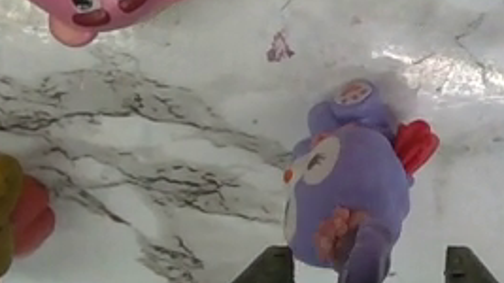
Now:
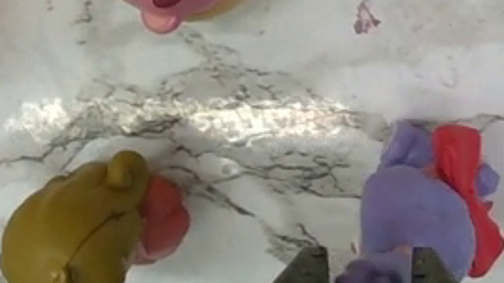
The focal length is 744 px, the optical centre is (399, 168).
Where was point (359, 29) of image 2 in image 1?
[272, 57]
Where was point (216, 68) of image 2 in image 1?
[110, 73]
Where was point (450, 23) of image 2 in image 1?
[362, 65]
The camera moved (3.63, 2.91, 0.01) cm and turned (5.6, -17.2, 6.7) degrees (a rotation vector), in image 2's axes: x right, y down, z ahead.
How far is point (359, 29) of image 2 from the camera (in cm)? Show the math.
In image 1: (272, 57)
Lens distortion: small
Without the rotation = (272, 57) rotated by (-5.6, 17.2, -6.7) degrees = (489, 134)
Shift in x = 489 − 359 = 130 px
Pixels from centre = 489 − 399 = 90 px
Depth = (focal length × move right − pixels from centre × move ahead) / shift = (744 × 3.63 − 90 × 0.01) / 130 = (2700.72 − 0.9) / 130 = 2699.82 / 130 = 20.8 cm
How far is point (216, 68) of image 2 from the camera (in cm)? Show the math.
In image 1: (110, 73)
Lens distortion: small
Without the rotation = (110, 73) rotated by (-5.6, 17.2, -6.7) degrees = (343, 170)
Shift in x = 343 − 216 = 127 px
Pixels from centre = 343 − 399 = -56 px
Depth = (focal length × move right − pixels from centre × move ahead) / shift = (744 × 3.63 − (-56) × 0.01) / 127 = (2700.72 − (-0.56)) / 127 = 2701.28 / 127 = 21.3 cm
